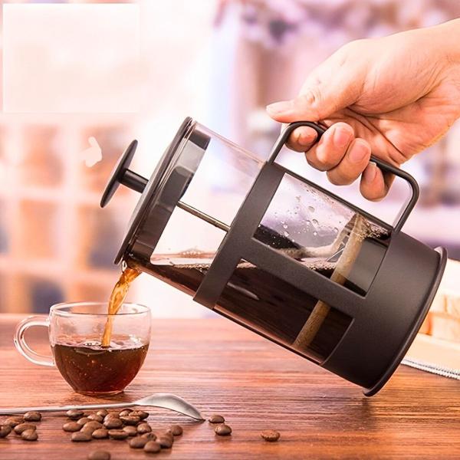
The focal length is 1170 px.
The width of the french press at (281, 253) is 13.4 cm.
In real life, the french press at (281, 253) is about 21.8 cm long.
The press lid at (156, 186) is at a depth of 71.7 cm.
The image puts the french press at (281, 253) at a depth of 72.6 cm.
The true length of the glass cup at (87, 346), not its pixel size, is 9.1 cm.
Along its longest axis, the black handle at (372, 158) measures 9.7 cm.
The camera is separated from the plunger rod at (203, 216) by 74.0 cm.
